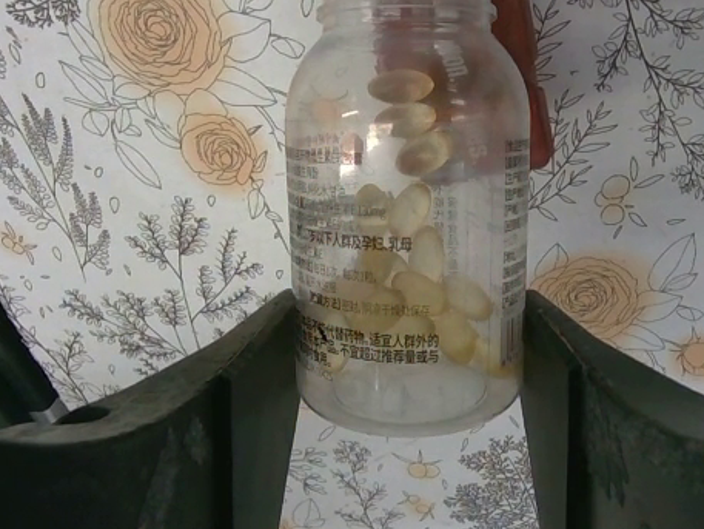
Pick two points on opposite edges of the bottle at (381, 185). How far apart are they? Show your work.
True size ≈ 4.7 cm
Edge pixels: (288, 185), (527, 185)
Size in pixels = 527 - 288 = 239 px
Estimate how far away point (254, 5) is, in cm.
17.8
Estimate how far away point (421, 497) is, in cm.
29.6
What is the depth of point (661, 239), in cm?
21.1
